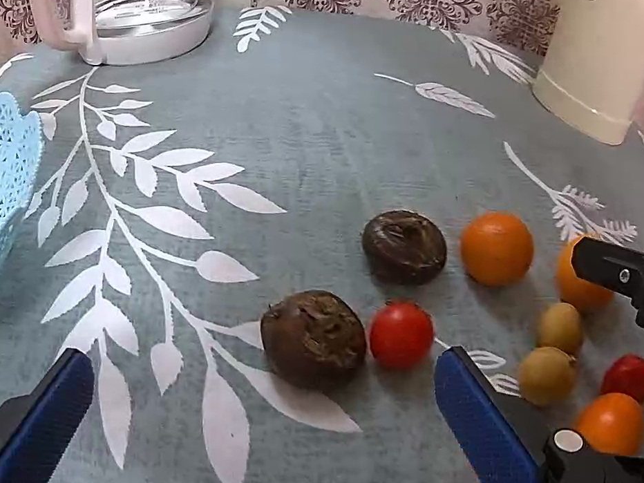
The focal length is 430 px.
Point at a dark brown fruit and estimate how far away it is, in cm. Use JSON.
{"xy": [312, 338], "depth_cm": 15.4}
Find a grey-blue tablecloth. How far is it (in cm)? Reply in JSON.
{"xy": [300, 126], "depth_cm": 29.0}
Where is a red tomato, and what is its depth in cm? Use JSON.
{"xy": [401, 334], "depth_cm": 15.7}
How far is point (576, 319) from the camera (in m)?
0.157
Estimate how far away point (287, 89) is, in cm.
32.8
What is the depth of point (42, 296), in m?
0.184
